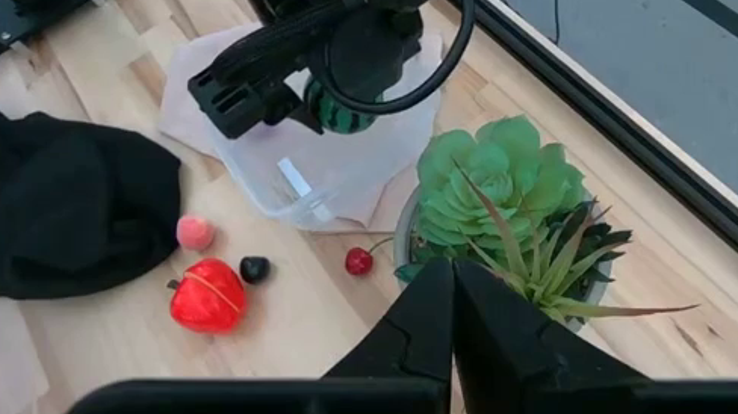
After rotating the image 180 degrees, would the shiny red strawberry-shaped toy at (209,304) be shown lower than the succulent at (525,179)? no
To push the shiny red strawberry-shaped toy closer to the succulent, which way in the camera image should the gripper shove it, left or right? right
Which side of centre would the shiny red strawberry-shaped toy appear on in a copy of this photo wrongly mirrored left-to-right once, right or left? right
